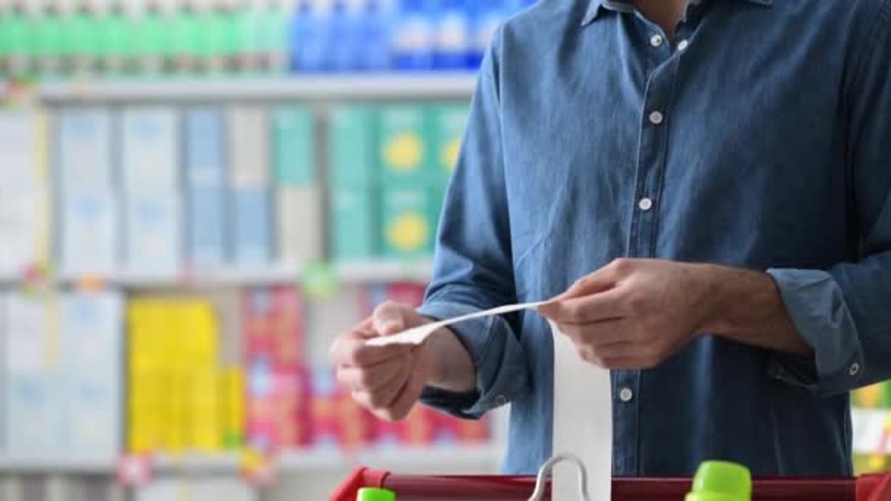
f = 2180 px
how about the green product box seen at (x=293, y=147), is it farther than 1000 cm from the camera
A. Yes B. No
B.
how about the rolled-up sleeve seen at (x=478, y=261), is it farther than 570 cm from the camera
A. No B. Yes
A.
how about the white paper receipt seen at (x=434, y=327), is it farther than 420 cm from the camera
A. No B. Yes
A.
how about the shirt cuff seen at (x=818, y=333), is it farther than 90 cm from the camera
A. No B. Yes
B.
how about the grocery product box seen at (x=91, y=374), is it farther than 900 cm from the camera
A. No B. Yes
A.
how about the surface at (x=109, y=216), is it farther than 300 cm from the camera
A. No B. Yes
B.
